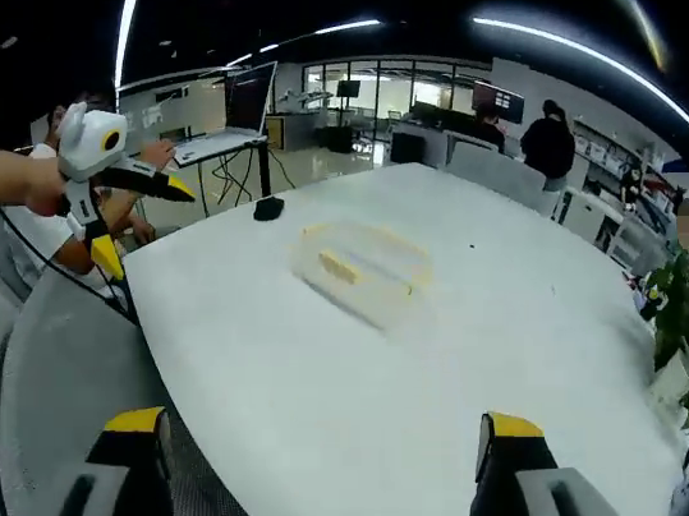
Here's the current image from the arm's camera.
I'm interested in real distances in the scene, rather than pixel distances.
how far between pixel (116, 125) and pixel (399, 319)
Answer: 42.8 cm
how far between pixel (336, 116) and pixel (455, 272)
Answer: 546.1 cm
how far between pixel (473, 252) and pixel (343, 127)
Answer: 484.2 cm
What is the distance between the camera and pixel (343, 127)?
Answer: 468.0 cm
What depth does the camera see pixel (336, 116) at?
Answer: 503.8 cm
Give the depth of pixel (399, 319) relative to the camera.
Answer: 35.2 cm
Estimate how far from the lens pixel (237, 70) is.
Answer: 458.8 cm
